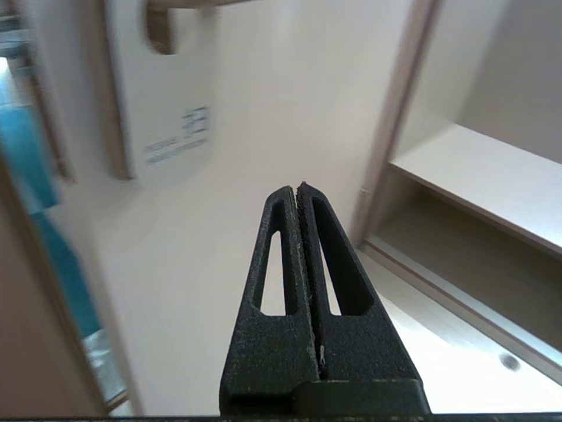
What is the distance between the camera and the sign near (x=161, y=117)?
I'd estimate 302 millimeters.
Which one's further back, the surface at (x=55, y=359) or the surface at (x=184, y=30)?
Looks like the surface at (x=55, y=359).
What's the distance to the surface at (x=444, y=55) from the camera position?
1067 millimeters.
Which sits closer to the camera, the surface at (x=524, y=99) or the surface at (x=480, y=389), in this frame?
The surface at (x=480, y=389) sits closer.
